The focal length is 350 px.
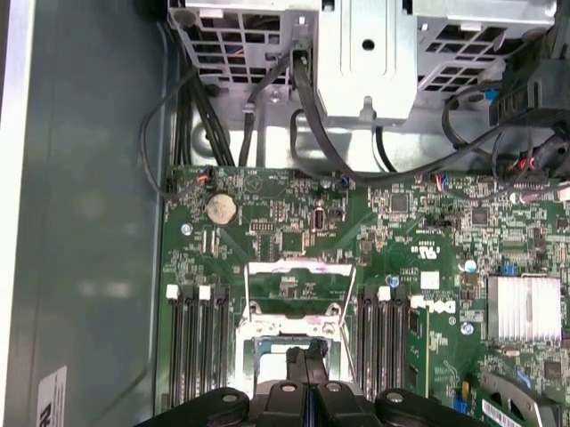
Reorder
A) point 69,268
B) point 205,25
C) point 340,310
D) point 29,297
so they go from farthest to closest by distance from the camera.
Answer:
point 340,310 > point 205,25 > point 69,268 > point 29,297

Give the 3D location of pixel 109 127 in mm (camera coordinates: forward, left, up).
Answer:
(165, 82, 43)

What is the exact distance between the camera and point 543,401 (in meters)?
0.180

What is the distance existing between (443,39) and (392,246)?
131 millimetres

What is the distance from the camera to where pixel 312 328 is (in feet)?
0.767

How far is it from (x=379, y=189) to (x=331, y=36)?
11.3cm

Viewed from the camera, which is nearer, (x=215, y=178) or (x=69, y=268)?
(x=69, y=268)

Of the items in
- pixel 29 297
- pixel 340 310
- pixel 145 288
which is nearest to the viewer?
pixel 29 297

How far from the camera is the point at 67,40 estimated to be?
129 millimetres

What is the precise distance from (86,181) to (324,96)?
0.112 meters

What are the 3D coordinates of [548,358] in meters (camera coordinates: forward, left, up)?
(0.245, -0.185, -0.099)

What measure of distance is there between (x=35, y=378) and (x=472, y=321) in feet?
0.823

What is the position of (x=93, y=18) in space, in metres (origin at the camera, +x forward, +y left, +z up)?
(0.148, 0.081, 0.085)

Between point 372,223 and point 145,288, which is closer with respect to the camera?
point 145,288

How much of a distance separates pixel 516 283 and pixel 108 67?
0.277 m

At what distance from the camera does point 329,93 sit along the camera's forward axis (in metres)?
0.167

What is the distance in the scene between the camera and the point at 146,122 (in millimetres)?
206

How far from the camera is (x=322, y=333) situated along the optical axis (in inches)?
9.22

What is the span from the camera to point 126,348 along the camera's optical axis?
0.193 meters

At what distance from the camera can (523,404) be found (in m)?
0.184

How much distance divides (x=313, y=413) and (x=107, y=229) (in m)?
0.122

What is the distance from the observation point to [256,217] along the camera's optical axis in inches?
9.64

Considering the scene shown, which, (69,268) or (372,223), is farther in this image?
(372,223)
